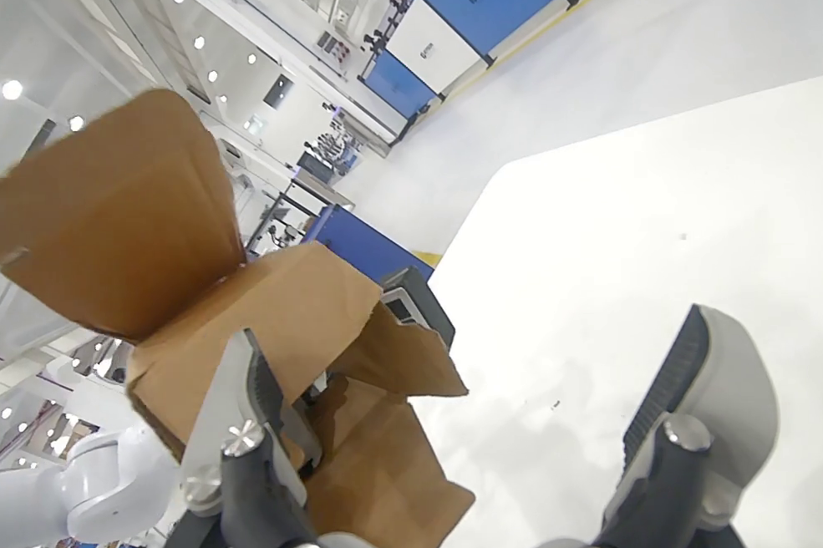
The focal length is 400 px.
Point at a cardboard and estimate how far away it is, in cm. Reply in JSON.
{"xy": [116, 222], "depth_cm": 12.9}
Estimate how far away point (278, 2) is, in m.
4.104
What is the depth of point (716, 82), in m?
1.437
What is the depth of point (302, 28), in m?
4.332
